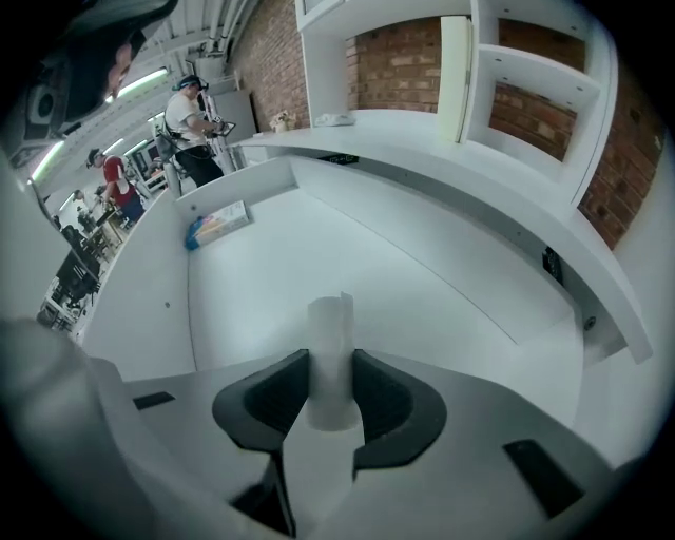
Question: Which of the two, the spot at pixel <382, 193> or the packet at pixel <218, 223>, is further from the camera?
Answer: the packet at pixel <218, 223>

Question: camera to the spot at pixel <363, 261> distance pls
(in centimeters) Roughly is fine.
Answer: approximately 20 centimeters

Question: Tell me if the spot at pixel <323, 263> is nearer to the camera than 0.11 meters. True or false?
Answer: false

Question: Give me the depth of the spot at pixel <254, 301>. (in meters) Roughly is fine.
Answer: approximately 0.17 meters

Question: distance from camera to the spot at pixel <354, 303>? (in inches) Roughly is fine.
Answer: approximately 6 inches

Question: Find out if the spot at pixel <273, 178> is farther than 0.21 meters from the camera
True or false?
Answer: true

